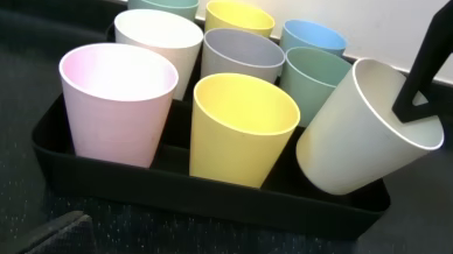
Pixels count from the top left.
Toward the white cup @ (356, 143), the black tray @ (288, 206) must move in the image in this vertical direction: up.
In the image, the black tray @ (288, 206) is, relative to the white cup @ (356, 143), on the left.
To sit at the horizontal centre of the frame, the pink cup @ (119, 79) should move right.
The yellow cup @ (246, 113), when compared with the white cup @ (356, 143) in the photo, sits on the left.
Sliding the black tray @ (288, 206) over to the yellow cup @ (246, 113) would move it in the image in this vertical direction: up.
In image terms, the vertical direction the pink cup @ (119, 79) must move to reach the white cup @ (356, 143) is down.
